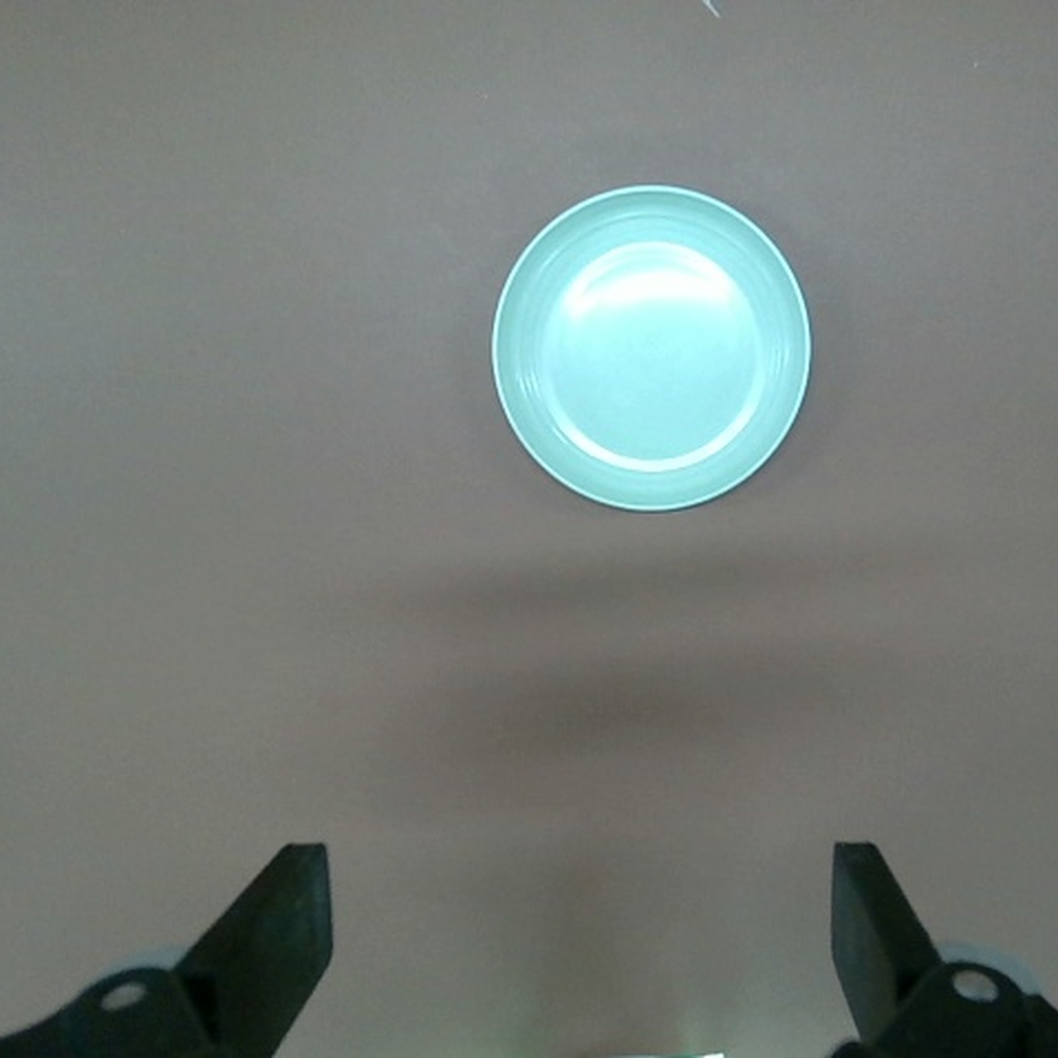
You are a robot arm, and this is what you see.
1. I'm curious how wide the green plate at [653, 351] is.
Approximately 200 millimeters.
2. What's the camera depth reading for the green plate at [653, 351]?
Approximately 551 millimeters.
